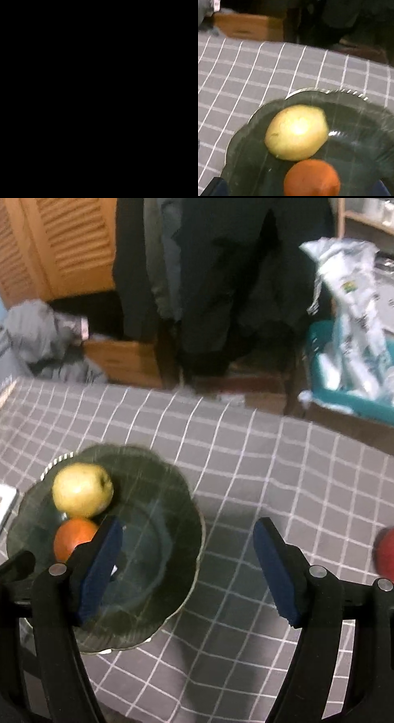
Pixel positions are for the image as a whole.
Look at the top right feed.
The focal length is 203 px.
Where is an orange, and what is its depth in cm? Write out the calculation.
Pixel: (311, 186)
Edge pixels: (283, 186), (340, 186)
Size in the image = 340 − 283 = 57 px
Physical size ≈ 6.3 cm
Depth = focal length × physical size / size in the image = 203 × 6.3 / 57 = 22.4 cm
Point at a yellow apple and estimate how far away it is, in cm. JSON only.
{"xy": [296, 131], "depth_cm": 23.1}
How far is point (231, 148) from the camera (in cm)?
23.1
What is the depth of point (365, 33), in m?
0.812
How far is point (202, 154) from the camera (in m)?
0.273
